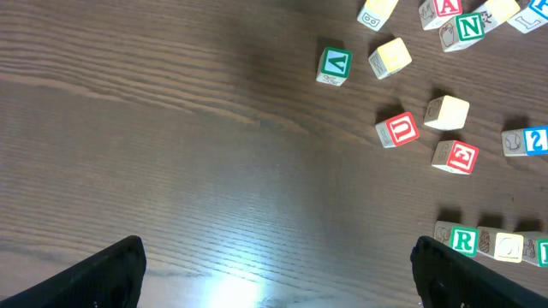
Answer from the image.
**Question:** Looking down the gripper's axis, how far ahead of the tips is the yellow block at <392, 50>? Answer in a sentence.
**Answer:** Along the tool axis, the yellow block at <392, 50> sits beyond the tool tip by 0.248 m.

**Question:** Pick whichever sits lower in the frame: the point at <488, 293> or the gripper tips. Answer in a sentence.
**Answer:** The point at <488, 293> is lower in the frame.

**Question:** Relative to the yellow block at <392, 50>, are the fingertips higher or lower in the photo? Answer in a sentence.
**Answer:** In the photo, the fingertips appear lower than the yellow block at <392, 50>.

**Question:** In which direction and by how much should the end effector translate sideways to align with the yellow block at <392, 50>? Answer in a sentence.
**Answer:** With respect to the gripper tips, the lateral displacement of the yellow block at <392, 50> is 0.126 m right.

